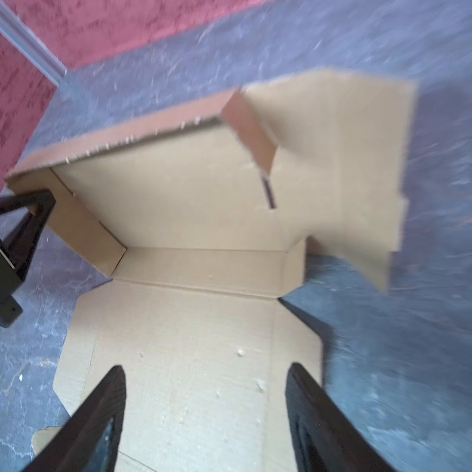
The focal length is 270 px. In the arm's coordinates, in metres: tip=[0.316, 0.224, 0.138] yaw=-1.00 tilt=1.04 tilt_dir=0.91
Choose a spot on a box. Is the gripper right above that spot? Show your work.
Box: at (200, 195)
Spot straight below the gripper: (287, 378)
Error right in the picture ~ -0.033 m
Error up in the picture ~ 0.122 m
Picture right, in the arm's axes = (cos(yaw), sin(yaw)) = (cos(-1.00), sin(-1.00)) = (0.540, -0.841)
Picture up, in the arm's axes = (-sin(yaw), cos(yaw)) = (0.841, 0.540)
Move = error right * picture right + error up * picture up = -0.033 * (0.540, -0.841) + 0.122 * (0.841, 0.540) = (0.085, 0.094) m
New position = tip + move = (0.316, 0.224) + (0.085, 0.094) = (0.401, 0.318) m
Distance to move = sqrt(0.085**2 + 0.094**2) = 0.127 m
Lined up (within 0.02 m)? 0.127 >= 0.02, so no
